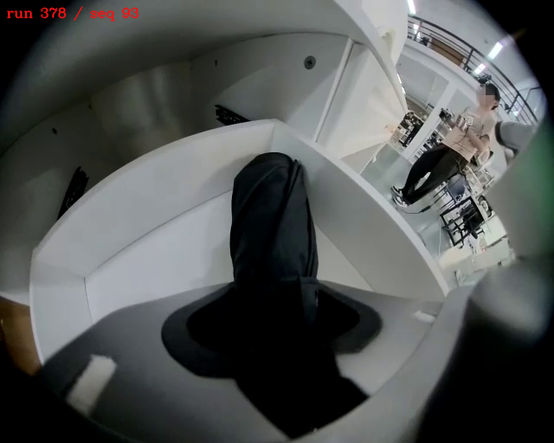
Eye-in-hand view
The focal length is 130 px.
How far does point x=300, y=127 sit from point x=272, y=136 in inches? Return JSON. {"estimate_in": 1.3}
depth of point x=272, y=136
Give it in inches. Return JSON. {"estimate_in": 5.3}
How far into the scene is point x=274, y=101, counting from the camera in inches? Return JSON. {"estimate_in": 5.2}
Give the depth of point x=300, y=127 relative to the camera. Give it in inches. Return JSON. {"estimate_in": 5.0}
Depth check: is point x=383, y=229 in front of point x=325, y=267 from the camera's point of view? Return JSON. {"estimate": true}
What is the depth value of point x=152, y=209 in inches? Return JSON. {"estimate_in": 4.2}
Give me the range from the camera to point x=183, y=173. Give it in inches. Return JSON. {"estimate_in": 4.2}
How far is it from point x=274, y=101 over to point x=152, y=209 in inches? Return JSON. {"estimate_in": 7.4}
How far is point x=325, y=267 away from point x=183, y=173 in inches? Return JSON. {"estimate_in": 6.4}
